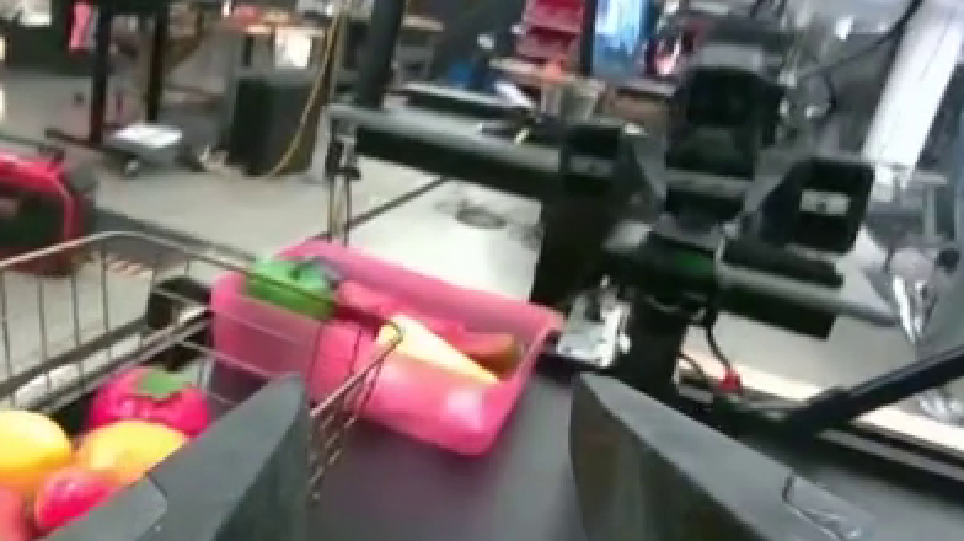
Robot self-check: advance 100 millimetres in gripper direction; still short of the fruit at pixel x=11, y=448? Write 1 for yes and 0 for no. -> 1
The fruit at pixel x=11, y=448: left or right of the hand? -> Left.
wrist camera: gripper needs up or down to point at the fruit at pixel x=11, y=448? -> Down.
